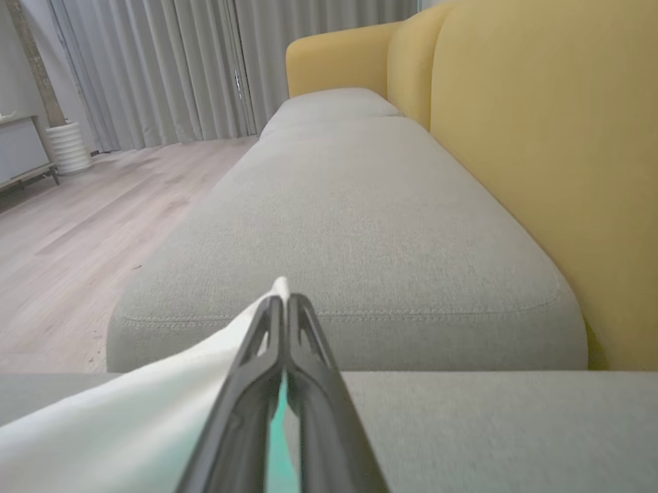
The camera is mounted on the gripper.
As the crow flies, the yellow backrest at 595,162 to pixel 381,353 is 1.0 ft.
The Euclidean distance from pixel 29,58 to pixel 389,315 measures 10.9 ft.
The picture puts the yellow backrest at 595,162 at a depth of 1.5 ft.
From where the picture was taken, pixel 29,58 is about 8.1 ft away.
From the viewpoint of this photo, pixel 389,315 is 1.3 ft away.
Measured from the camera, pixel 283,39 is 10.2 ft away.
